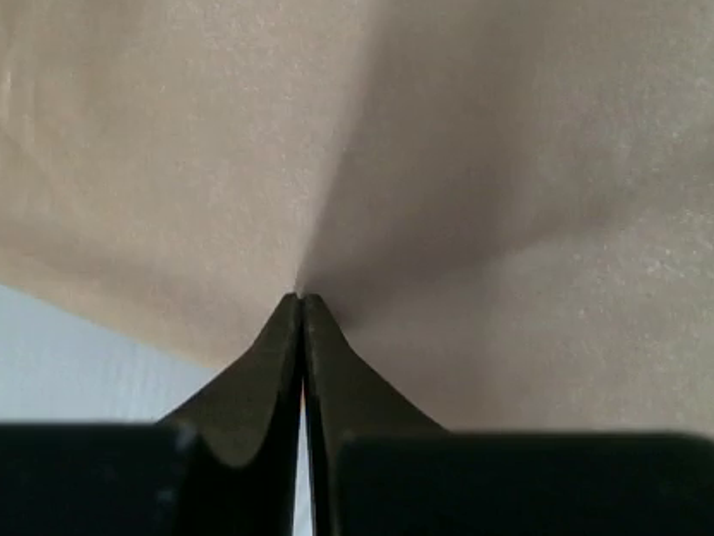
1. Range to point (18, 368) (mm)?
approximately 182mm
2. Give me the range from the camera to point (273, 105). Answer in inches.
approximately 5.3in
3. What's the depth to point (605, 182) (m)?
approximately 0.124m
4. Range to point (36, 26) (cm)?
approximately 13.9cm
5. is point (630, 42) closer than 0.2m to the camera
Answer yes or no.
yes
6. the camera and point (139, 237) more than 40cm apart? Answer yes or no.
no
